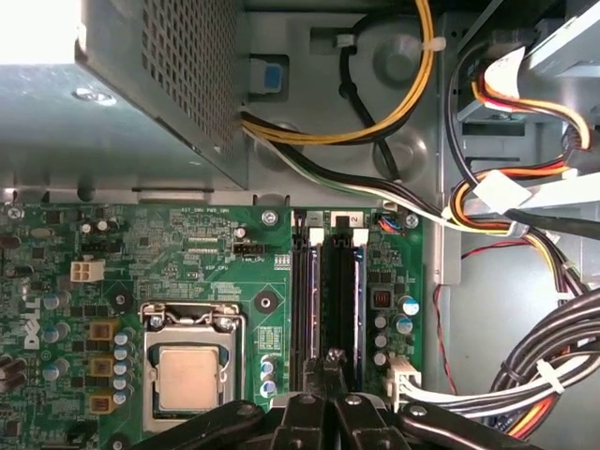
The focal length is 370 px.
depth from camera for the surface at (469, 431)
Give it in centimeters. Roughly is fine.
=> 9 cm
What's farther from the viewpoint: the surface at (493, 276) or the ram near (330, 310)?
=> the surface at (493, 276)
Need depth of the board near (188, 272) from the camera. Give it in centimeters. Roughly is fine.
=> 19 cm
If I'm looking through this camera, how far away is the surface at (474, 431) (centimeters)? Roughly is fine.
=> 9 cm
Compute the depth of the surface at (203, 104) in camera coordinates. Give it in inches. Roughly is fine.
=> 4 in
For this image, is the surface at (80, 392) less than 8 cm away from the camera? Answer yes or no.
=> no
